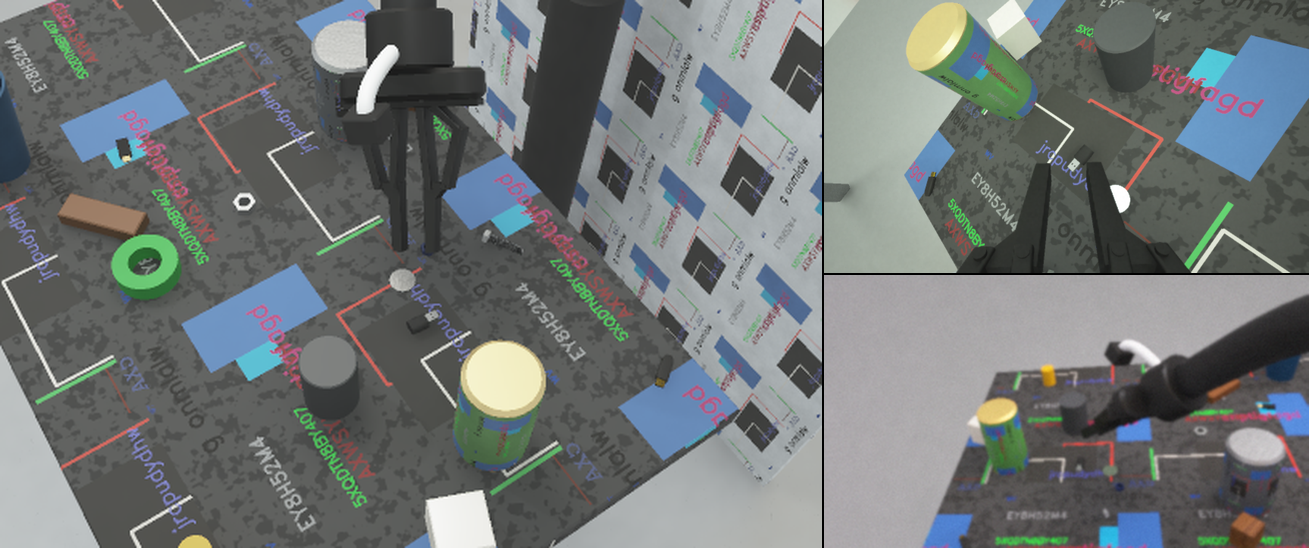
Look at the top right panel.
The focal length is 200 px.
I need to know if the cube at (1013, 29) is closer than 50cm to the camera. Yes
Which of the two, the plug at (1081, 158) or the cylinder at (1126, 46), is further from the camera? The plug
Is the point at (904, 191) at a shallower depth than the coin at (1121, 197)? No
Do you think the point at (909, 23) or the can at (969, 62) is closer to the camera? The can at (969, 62)
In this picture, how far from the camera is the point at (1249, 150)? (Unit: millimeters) 160mm
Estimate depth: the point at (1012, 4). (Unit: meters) 0.256m
